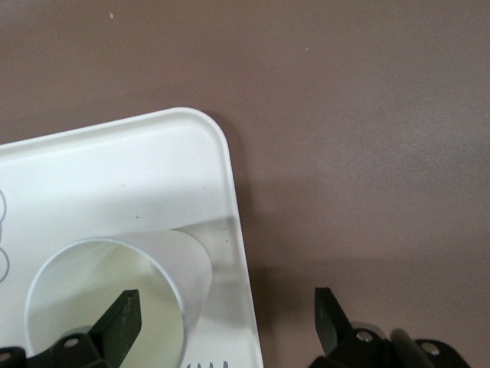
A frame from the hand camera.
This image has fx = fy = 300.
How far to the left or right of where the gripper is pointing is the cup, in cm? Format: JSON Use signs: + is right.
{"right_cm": -8.3}
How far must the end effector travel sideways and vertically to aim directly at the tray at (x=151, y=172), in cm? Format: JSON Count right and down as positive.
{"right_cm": -5.6, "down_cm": -6.3}
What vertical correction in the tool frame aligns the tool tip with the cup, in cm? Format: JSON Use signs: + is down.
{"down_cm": -0.5}
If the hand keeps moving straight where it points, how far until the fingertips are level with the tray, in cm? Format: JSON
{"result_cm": 5.5}
